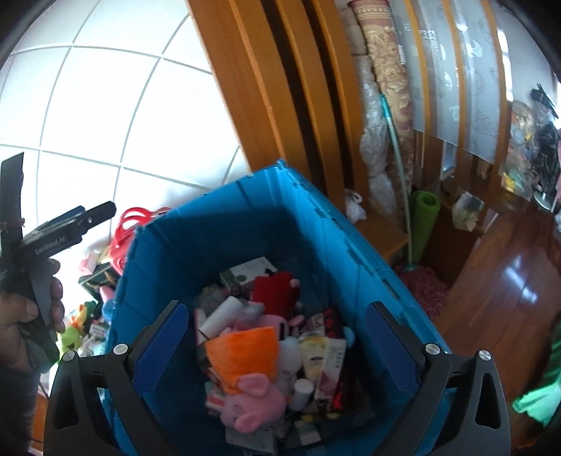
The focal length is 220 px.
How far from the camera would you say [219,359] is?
29.6cm

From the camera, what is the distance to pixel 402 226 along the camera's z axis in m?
1.071

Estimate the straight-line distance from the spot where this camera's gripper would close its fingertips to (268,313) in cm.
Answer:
30.8

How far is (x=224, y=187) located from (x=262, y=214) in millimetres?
123

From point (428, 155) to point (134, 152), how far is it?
139.3cm

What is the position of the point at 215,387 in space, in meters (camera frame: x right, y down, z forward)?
(-0.115, 0.278, 0.327)

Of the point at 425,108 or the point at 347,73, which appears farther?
the point at 425,108

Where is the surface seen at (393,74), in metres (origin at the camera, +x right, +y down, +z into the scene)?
(0.488, -0.690, 0.602)

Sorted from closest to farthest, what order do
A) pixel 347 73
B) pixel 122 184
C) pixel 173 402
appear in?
1. pixel 173 402
2. pixel 347 73
3. pixel 122 184

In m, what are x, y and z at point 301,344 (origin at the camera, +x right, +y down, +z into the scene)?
(0.041, 0.174, 0.330)

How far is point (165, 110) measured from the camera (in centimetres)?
57.8

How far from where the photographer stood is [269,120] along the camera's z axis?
0.646 m

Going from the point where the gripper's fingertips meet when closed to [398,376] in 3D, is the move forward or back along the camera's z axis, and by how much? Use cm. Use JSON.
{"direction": "back", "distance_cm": 6.0}

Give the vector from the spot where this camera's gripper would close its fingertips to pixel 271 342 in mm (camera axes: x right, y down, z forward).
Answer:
(-9, 117, 169)

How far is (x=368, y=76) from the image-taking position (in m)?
0.633

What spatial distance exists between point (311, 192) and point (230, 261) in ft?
1.131

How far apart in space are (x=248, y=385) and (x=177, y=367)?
0.610 ft

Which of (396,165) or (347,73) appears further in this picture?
(396,165)

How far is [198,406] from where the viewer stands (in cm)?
32.3

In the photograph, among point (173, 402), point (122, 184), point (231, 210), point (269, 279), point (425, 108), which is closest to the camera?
point (173, 402)

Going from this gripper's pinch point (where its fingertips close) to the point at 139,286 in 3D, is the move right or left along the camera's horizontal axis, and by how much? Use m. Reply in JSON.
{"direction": "left", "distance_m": 0.279}

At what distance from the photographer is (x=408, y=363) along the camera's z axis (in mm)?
63

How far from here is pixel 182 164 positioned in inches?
28.29

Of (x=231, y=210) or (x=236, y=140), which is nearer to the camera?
(x=231, y=210)

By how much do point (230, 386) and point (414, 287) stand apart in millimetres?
1309

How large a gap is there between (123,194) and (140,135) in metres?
0.239

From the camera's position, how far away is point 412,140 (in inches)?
32.37
